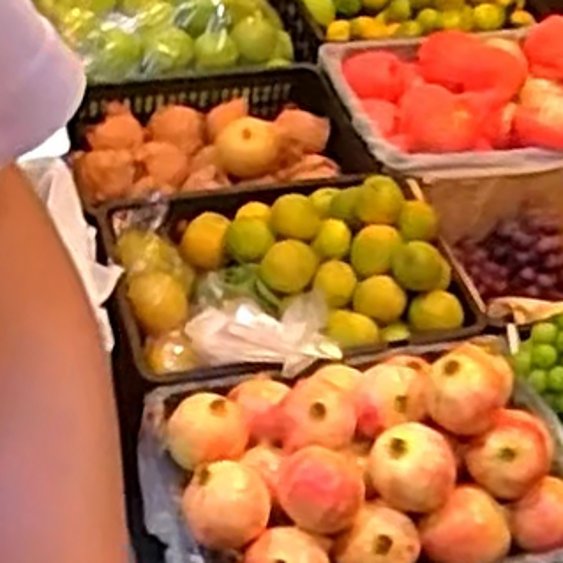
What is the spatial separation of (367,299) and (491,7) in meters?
0.916

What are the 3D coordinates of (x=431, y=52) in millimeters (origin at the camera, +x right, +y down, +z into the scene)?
(277, -424, 2098)

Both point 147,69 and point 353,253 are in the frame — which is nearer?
point 353,253

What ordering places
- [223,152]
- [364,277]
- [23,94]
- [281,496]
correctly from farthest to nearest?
[223,152], [364,277], [281,496], [23,94]

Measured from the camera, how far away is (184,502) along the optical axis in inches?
50.83

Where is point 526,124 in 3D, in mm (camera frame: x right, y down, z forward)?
(429, -276, 1997)

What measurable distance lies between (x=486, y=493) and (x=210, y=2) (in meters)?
1.134

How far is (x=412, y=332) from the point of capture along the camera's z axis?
1.579 meters

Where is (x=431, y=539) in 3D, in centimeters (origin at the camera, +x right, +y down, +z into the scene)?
(17.4, 30.0, 133.4)

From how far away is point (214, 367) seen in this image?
1.478m

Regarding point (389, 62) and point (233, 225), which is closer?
point (233, 225)

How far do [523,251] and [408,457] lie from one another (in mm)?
741

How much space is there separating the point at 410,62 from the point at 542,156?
34.3 centimetres

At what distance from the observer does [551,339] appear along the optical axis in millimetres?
1535

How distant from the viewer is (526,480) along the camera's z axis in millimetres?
1330

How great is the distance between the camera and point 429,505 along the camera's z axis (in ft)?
4.272

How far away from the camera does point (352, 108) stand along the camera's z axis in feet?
6.501

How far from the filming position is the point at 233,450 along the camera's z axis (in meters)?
1.359

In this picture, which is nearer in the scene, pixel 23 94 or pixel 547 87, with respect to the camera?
pixel 23 94

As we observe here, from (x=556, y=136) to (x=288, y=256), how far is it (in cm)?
60.2

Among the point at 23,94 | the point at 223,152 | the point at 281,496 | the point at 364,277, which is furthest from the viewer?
the point at 223,152

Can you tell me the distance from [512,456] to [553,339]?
10.24 inches

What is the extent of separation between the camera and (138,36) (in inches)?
81.80
